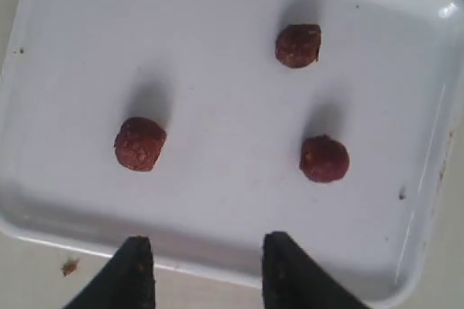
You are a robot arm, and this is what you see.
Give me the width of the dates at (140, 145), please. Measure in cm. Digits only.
2.4
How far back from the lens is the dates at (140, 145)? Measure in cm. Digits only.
23.0
